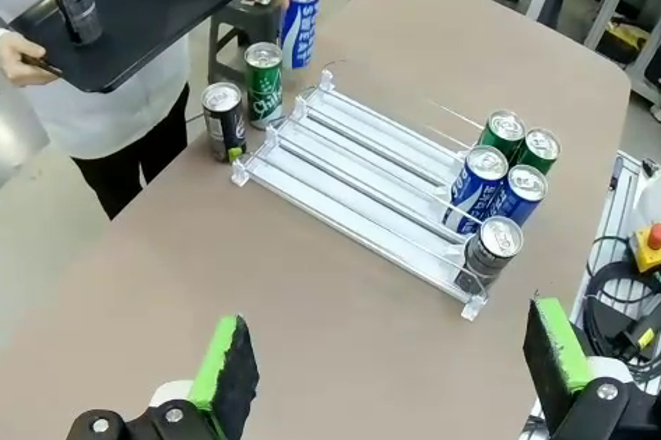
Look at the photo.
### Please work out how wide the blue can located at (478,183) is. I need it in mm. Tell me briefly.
Around 56 millimetres, I'd say.

